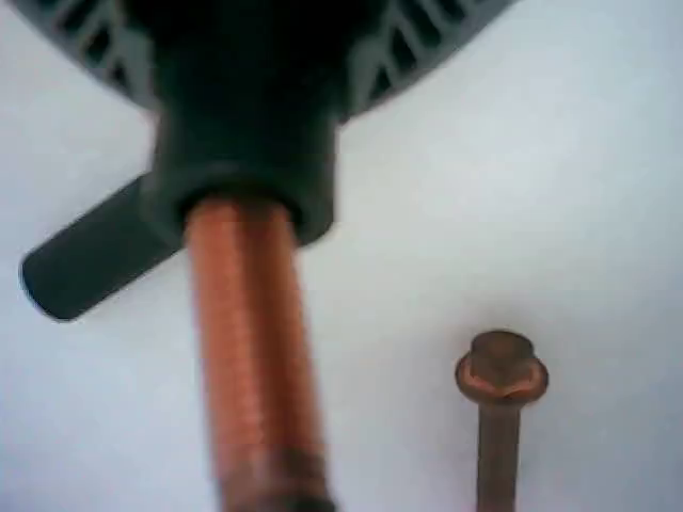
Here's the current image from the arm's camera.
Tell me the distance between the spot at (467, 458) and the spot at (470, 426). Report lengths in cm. 1.3
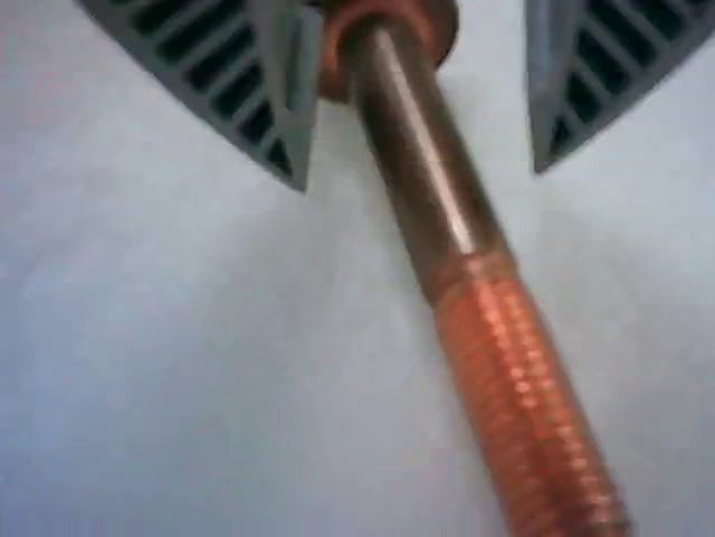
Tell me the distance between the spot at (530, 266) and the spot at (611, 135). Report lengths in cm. 4.1
